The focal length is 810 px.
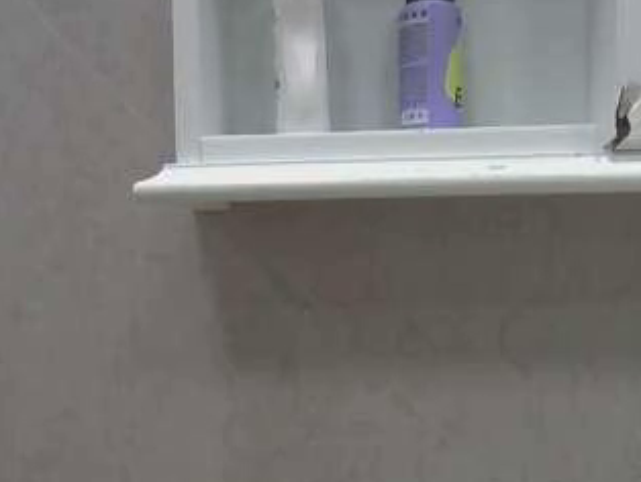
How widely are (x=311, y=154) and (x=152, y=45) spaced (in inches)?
8.00

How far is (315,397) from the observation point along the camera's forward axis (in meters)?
0.627

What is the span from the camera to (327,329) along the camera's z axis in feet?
2.056

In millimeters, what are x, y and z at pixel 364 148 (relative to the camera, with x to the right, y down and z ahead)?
(28, -58, 521)

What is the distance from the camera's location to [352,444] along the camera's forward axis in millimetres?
623

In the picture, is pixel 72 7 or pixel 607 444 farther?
pixel 72 7

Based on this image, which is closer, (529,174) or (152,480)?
(529,174)

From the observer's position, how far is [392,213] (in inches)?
24.44

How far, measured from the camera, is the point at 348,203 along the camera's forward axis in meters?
0.626

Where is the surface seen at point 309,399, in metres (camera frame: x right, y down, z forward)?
(-0.009, 0.126, 0.628)

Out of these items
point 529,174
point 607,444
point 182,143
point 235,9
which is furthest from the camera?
point 235,9

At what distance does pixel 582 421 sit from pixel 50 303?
437 millimetres

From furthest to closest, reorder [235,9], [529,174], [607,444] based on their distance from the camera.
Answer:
[235,9]
[607,444]
[529,174]

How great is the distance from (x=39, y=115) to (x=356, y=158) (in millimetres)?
293

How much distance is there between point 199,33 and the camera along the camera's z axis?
546 mm

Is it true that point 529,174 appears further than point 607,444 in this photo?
No

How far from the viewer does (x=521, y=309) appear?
0.606 meters

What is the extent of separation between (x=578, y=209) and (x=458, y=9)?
0.170m

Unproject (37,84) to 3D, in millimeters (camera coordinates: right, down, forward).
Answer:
(-230, -126, 665)

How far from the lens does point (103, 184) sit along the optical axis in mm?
656

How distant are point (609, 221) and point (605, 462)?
18.3 cm

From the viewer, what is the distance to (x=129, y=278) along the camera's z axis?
65.1 centimetres

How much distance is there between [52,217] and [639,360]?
47.8 centimetres
